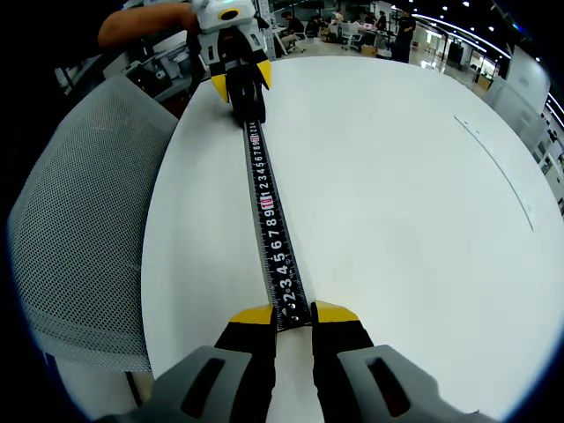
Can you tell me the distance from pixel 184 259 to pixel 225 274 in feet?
0.156

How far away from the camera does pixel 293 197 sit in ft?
0.576

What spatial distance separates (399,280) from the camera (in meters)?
0.127

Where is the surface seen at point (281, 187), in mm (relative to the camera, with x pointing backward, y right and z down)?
(-184, -7, -30)

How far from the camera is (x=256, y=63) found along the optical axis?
0.202 meters

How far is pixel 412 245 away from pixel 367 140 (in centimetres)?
14.2

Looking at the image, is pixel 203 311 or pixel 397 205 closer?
pixel 203 311

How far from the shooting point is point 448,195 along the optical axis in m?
0.159

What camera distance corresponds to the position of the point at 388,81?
32.8cm

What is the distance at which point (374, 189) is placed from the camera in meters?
0.172

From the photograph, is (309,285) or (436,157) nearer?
(309,285)

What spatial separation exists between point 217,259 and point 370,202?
150 mm

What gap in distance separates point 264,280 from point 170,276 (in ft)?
0.315

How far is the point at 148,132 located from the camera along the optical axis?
0.245 m

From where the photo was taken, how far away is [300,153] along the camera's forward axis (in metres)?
0.205

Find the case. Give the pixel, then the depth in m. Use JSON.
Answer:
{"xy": [244, 107], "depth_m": 0.218}

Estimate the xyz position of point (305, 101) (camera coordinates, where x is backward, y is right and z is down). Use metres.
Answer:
(-0.271, 0.028, -0.195)

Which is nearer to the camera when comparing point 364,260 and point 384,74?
point 364,260
